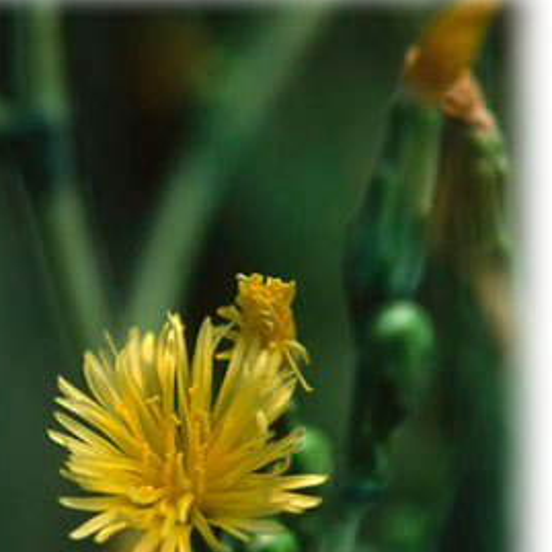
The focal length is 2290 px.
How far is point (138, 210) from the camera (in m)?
0.154
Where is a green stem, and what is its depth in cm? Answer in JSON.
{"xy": [62, 183], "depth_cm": 11.8}
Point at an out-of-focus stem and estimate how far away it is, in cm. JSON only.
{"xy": [218, 159], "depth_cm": 13.6}
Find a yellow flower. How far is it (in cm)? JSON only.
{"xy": [179, 444], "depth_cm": 9.5}
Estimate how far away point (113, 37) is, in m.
0.153
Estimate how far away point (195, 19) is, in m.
0.146
